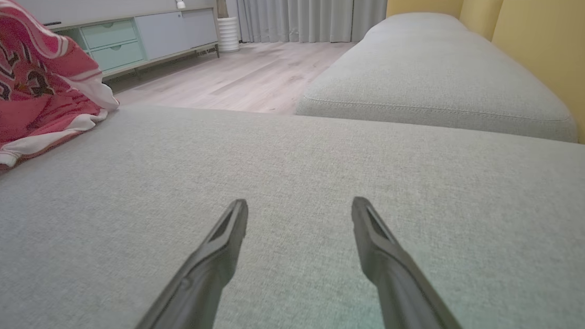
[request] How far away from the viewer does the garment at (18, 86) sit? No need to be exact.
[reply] 14 inches
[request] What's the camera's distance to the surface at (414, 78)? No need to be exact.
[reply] 23 inches
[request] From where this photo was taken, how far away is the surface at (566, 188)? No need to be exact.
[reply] 8 inches
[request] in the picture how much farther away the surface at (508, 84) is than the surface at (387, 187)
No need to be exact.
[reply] 13 inches
